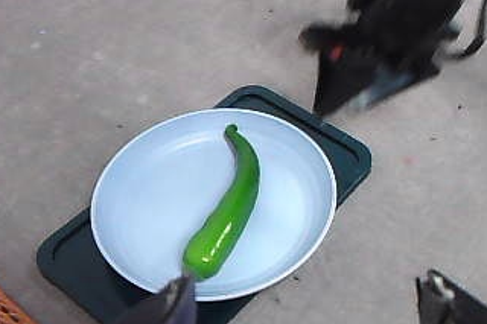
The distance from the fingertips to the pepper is 438 mm.
